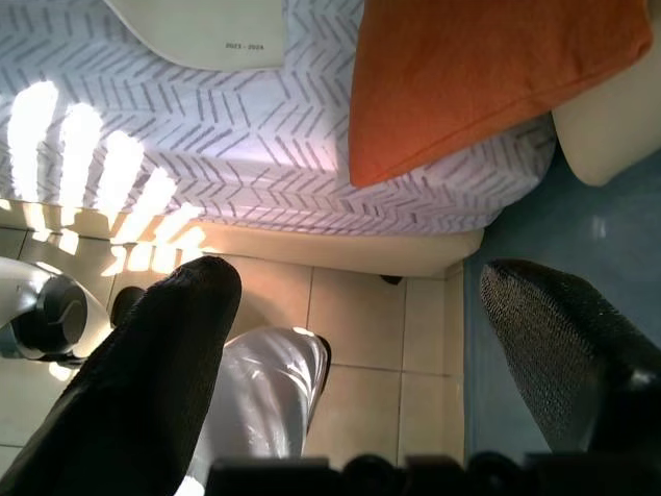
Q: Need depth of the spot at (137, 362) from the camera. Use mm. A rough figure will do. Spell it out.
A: sixty-three millimetres
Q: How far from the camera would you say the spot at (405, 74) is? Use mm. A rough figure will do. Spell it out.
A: three hundred fourteen millimetres
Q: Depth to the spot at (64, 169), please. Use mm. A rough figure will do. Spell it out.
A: four hundred sixty millimetres
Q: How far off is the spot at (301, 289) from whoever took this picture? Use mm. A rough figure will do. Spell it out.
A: eight hundred forty-one millimetres
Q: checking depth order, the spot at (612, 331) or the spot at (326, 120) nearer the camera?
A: the spot at (612, 331)
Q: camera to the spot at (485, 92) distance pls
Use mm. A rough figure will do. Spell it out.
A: two hundred sixty-eight millimetres
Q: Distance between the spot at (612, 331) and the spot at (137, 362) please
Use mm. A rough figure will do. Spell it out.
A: seventy-four millimetres
